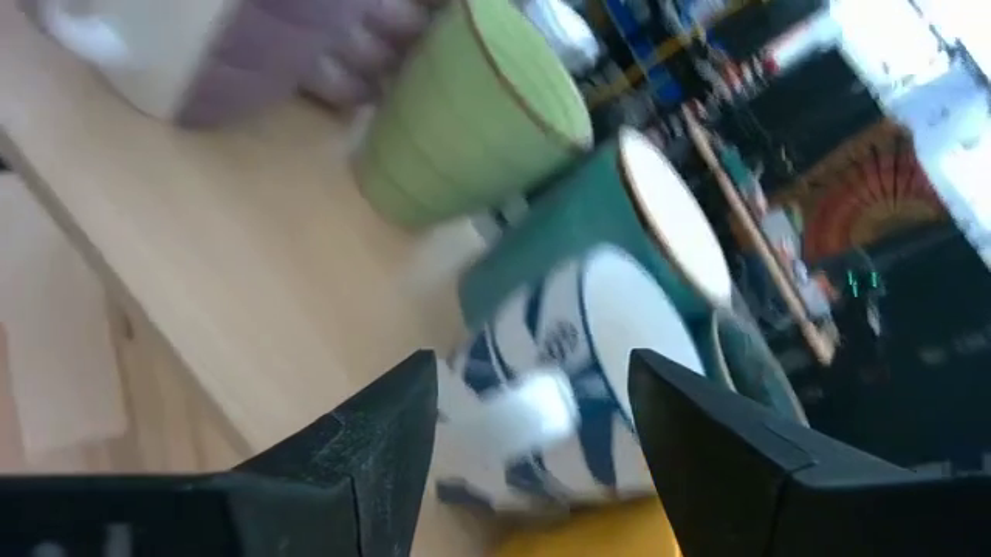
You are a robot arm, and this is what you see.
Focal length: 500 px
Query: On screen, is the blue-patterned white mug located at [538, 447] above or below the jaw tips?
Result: In the shot, the blue-patterned white mug located at [538, 447] is below the jaw tips.
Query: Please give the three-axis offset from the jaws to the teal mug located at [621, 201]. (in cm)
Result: Head 4.4 centimeters right, 1.3 centimeters up and 11.4 centimeters forward.
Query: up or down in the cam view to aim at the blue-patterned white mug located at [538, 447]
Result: Head down to aim at the blue-patterned white mug located at [538, 447].
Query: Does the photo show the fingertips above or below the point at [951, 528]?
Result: In the photo, the fingertips are above the point at [951, 528].
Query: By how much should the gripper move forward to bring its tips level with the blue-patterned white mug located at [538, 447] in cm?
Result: 3.2 centimeters ahead.
